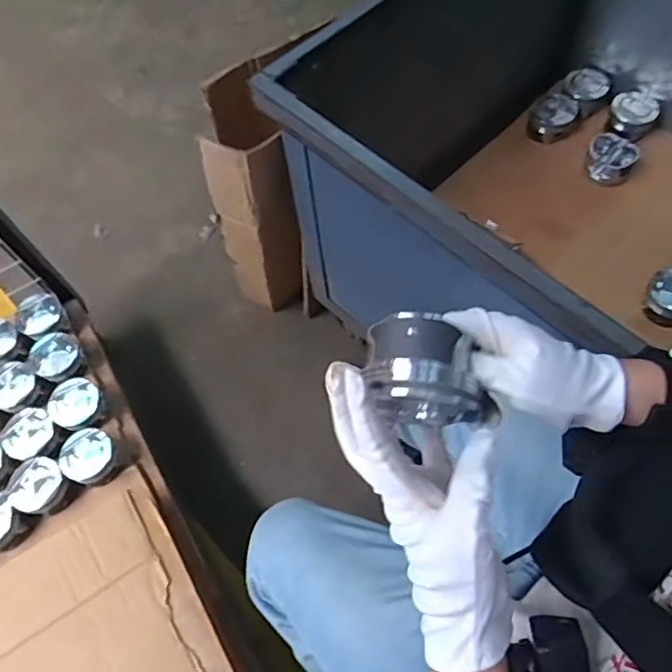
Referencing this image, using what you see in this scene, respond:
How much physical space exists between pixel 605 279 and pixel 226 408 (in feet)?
2.488

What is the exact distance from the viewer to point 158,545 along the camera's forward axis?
84.7cm

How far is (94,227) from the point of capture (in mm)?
1374

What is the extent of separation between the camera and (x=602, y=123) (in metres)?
1.103

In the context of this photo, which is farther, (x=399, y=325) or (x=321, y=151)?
(x=321, y=151)

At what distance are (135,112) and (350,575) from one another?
140.6 centimetres

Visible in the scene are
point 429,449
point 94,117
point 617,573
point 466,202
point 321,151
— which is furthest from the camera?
point 94,117

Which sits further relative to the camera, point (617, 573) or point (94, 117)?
point (94, 117)

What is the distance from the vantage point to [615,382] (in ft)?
1.232

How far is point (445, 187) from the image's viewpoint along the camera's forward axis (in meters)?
1.054

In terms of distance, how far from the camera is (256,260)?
1.072 m

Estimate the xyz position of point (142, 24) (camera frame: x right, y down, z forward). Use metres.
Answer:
(-0.570, -0.916, 1.699)

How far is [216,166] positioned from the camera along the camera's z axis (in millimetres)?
790

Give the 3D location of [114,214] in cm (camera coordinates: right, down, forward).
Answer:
(-52.2, -28.7, 136.2)

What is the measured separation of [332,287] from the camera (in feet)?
3.297

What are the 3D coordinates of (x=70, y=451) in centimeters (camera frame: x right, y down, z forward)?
(-42.4, 18.5, 92.4)

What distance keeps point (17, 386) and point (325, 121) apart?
28.82 inches

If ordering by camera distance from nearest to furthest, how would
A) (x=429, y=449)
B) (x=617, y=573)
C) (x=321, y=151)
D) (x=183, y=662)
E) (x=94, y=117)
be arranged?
(x=617, y=573) → (x=429, y=449) → (x=321, y=151) → (x=183, y=662) → (x=94, y=117)

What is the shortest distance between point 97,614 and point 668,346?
37.79 inches

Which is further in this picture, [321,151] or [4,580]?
[4,580]

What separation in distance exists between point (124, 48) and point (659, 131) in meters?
1.482

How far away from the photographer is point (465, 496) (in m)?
0.320

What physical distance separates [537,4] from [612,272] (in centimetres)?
47.5
